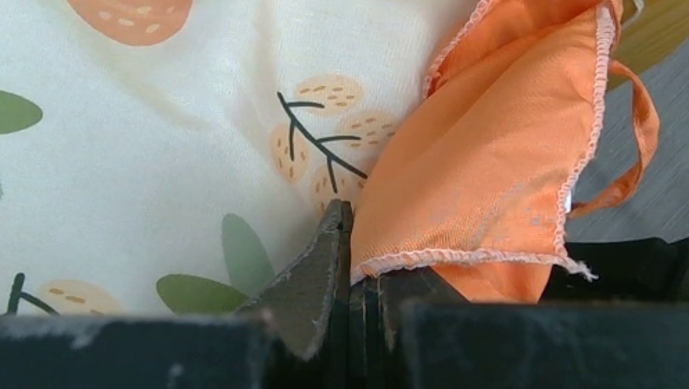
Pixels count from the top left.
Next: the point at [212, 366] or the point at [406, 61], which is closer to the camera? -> the point at [212, 366]
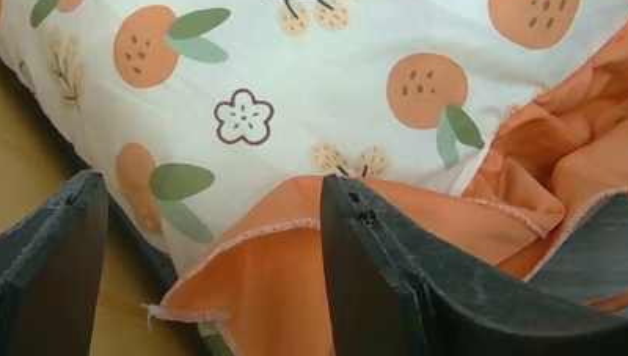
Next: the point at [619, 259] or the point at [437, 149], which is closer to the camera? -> the point at [437, 149]
